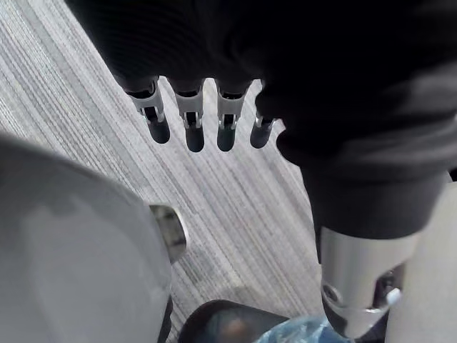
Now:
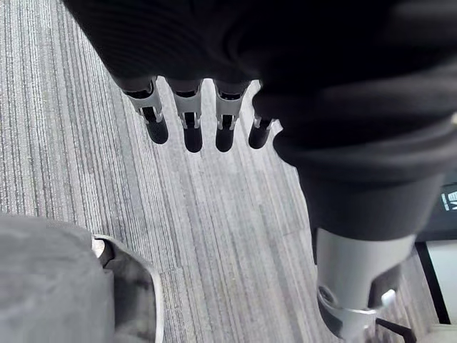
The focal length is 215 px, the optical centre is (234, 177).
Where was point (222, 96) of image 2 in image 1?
on the gripper
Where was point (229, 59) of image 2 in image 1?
on the gripper
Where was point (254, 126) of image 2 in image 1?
on the gripper
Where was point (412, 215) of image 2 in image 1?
on the gripper
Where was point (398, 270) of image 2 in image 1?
on the gripper
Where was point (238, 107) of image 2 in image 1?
on the gripper
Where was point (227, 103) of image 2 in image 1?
on the gripper
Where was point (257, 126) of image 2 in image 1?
on the gripper
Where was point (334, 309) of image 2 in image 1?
on the gripper
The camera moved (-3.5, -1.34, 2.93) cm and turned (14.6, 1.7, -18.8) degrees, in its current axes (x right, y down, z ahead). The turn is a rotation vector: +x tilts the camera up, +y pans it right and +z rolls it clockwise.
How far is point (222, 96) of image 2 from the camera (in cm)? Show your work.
Match in image 1: it moves with the camera, so can't triangulate
Estimated depth ≈ 12.3 cm
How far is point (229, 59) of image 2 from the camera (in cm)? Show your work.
Match in image 1: it moves with the camera, so can't triangulate
Estimated depth ≈ 6.3 cm
